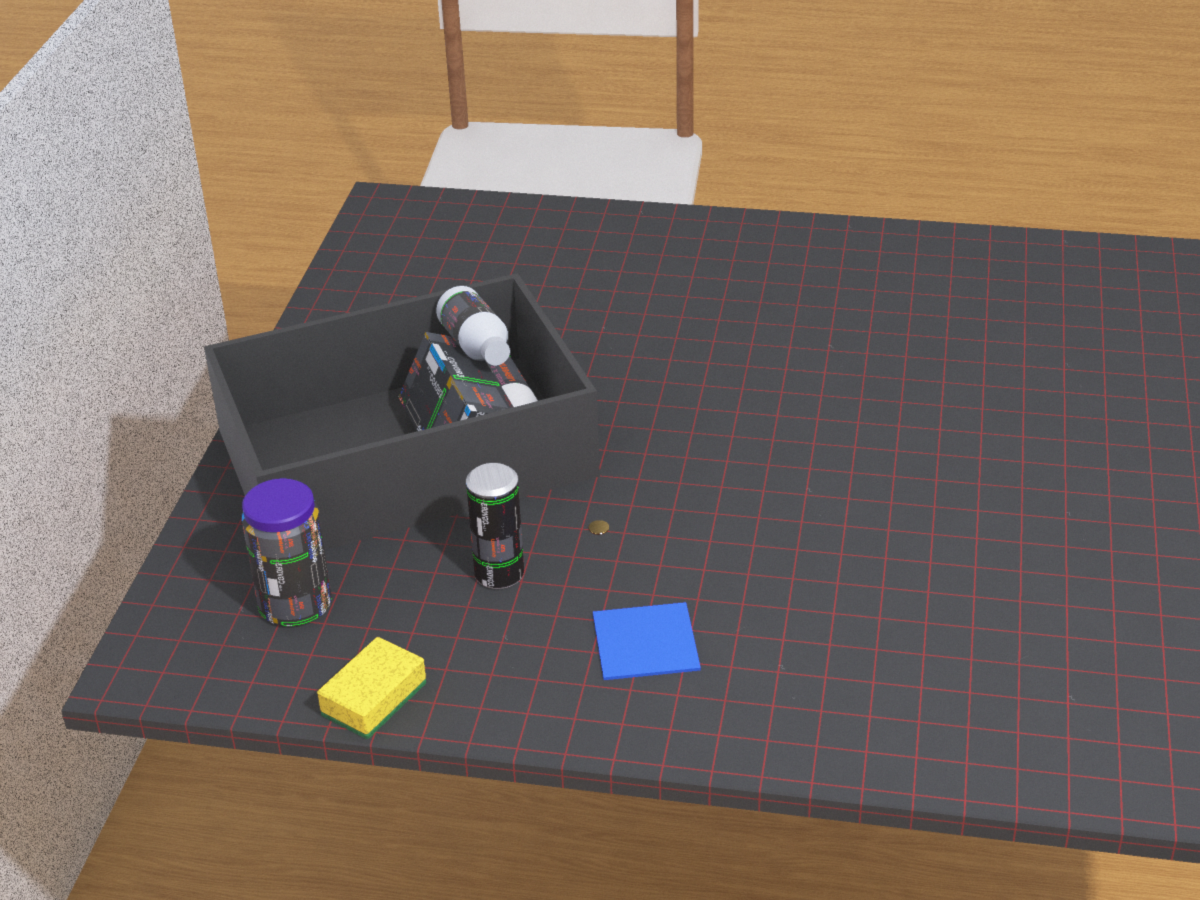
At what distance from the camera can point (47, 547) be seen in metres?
2.389

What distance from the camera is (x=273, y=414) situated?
2.269 m

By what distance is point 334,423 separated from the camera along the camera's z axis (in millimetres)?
2262

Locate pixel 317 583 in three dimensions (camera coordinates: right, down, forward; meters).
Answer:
(-0.290, 0.137, 1.970)

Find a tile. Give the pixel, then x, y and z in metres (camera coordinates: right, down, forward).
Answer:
(645,641), at (0.046, 0.195, 1.953)

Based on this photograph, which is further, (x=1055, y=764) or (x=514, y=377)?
(x=514, y=377)

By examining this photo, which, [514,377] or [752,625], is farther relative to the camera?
[514,377]

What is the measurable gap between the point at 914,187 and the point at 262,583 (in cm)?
230.9

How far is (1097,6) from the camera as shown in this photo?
4575 mm

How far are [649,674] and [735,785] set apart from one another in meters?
0.167

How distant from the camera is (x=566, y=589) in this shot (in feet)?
6.644

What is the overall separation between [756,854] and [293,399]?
88.1 cm

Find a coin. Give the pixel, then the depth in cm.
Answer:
[598,527], 210.0 cm

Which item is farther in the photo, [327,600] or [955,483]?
[955,483]

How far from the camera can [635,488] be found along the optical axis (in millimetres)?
2155

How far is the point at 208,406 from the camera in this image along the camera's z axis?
2.890 meters

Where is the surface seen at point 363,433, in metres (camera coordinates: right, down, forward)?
(-0.276, -0.019, 2.245)

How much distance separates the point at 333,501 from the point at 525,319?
0.366m

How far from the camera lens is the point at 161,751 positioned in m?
2.747
